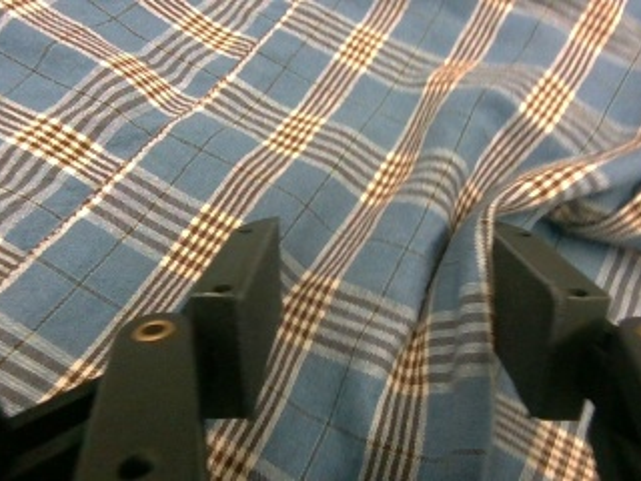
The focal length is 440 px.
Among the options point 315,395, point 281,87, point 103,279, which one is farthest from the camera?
point 281,87

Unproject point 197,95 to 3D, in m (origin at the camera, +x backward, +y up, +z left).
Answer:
(-0.134, 0.045, 0.038)

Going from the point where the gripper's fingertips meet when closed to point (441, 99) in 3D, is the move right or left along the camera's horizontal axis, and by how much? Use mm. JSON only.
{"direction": "right", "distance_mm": 24}

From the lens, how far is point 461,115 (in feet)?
0.41

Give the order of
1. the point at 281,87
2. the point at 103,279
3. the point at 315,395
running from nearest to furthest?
the point at 315,395
the point at 103,279
the point at 281,87

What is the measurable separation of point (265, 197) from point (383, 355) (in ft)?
0.19

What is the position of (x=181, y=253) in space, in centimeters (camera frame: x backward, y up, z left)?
(-11.3, -0.3, 3.6)

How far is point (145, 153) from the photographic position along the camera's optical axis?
125mm

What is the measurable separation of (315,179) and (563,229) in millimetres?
69

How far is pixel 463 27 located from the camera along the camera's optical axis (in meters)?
0.16

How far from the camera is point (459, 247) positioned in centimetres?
10.0

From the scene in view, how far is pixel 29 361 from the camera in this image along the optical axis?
0.322ft

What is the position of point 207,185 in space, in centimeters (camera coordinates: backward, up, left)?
(-12.3, 1.5, 3.2)

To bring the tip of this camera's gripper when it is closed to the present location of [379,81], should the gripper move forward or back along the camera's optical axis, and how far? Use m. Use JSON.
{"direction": "forward", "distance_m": 0.033}

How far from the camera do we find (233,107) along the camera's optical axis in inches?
5.31

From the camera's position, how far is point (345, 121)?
0.14m

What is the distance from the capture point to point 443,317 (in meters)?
0.09

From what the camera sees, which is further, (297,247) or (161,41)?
(161,41)

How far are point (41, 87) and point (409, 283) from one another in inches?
4.63

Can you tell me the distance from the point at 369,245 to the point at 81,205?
78 millimetres

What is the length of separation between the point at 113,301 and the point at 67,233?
24mm

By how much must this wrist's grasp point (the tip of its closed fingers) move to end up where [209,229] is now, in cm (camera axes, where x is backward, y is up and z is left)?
(-0.5, 0.9, 4.4)

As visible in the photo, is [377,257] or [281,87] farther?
[281,87]

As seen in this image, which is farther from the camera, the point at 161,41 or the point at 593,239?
the point at 161,41

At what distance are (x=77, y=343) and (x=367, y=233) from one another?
72 mm

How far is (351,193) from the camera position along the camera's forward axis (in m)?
0.13

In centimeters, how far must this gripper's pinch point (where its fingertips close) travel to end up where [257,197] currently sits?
3.9
